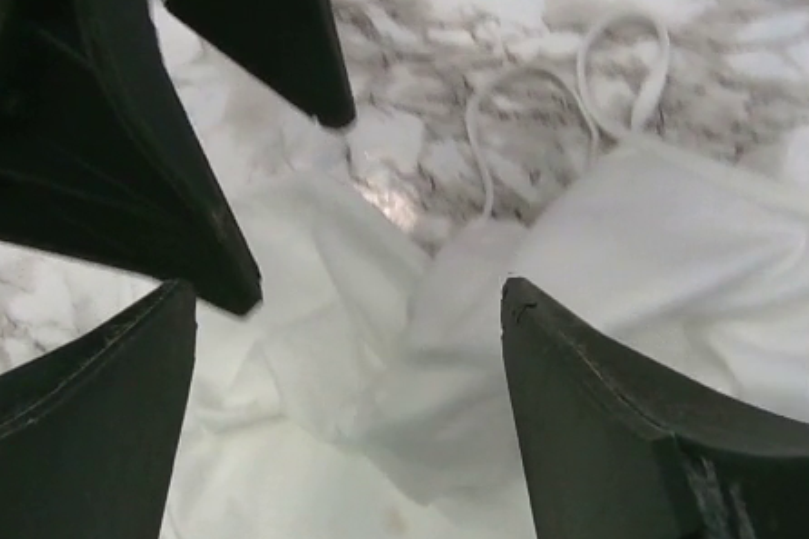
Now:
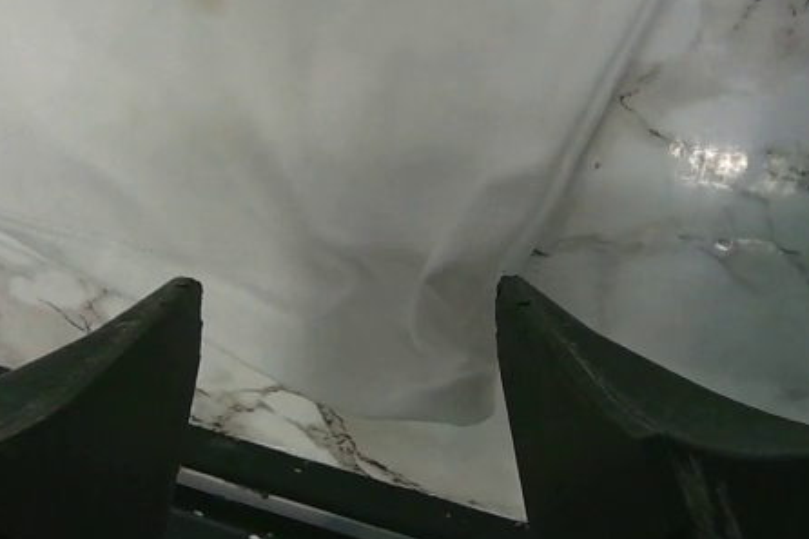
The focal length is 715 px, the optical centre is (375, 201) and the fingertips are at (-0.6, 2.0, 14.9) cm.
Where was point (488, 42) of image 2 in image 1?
out of view
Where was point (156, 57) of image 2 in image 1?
[350, 538]
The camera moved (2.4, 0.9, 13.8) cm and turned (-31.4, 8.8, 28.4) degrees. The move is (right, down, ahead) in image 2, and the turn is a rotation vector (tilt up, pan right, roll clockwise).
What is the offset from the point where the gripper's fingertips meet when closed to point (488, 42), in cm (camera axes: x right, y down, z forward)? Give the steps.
Match in image 1: out of view, so can't triangulate
Depth by eye ≈ 15.3 cm
Right of the camera = (x − centre x) × depth / focal length = (488 − 375) × 15.3 / 715 = 2.4 cm
Down from the camera = (y − centre y) × depth / focal length = (42 − 201) × 15.3 / 715 = -3.4 cm
Offset = (right, down, depth) − fingertips = (2.4, -3.4, 15.3) − (-0.6, 2.0, 14.9) = (3.0, -5.4, 0.4) cm
Is that point where the fingertips would close? no
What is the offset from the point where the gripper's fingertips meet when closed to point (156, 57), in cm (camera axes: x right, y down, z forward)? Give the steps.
Match in image 1: (350, 538)
Lens distortion: small
Corrected for the turn = (350, 538) rotated by (31.4, -8.8, -28.4) degrees = (306, 139)
Parallax in x = 306 − 156 = 150 px
Pixels from centre = 306 − 375 = -69 px
Depth = (focal length × move right − pixels from centre × move ahead) / parallax = (715 × 2.4 − (-69) × 13.8) / 150 = (1716 − (-952.2)) / 150 = 2668.2 / 150 = 17.8 cm
Right of the camera = (x − centre x) × depth / focal length = (156 − 375) × 17.8 / 715 = -5.5 cm
Down from the camera = (y − centre y) × depth / focal length = (57 − 201) × 17.8 / 715 = -3.6 cm
Offset = (right, down, depth) − fingertips = (-5.5, -3.6, 17.8) − (-0.6, 2.0, 14.9) = (-4.9, -5.6, 2.9) cm
Is that point where the fingertips would close? no
